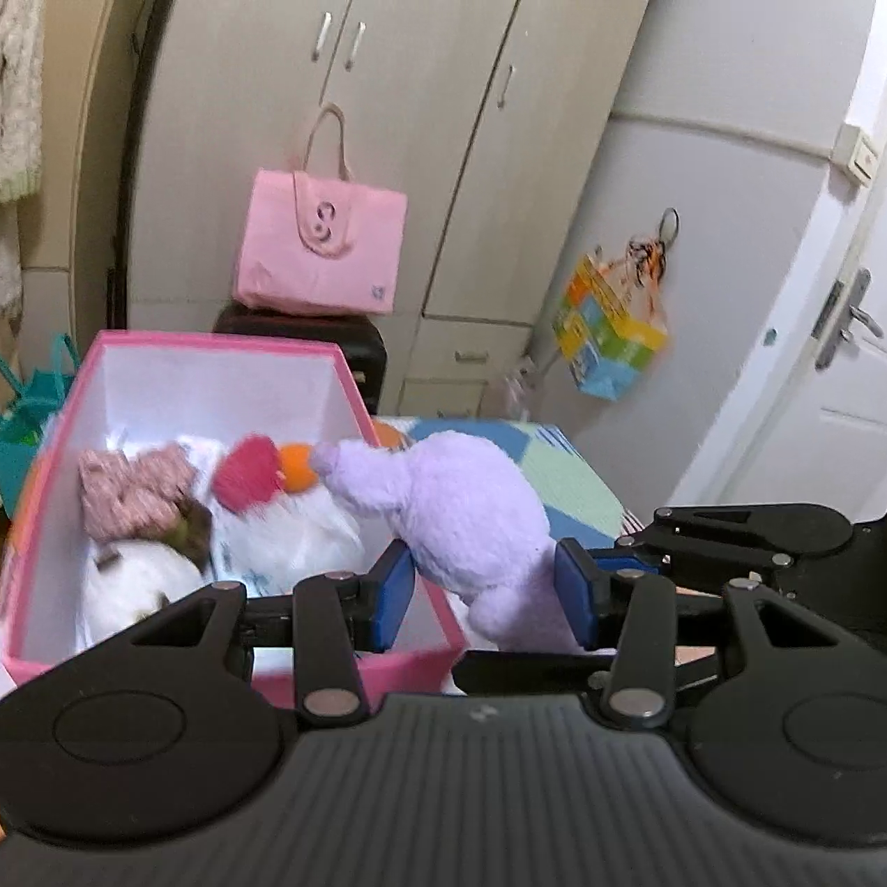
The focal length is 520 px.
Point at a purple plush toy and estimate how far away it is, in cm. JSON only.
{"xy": [468, 517], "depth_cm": 14.5}
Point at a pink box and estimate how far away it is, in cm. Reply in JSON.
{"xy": [92, 377], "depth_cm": 28.9}
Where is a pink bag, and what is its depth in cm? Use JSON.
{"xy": [320, 259], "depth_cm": 92.0}
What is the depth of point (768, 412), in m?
0.92
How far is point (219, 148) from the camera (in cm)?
80.4
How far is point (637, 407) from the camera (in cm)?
108.1
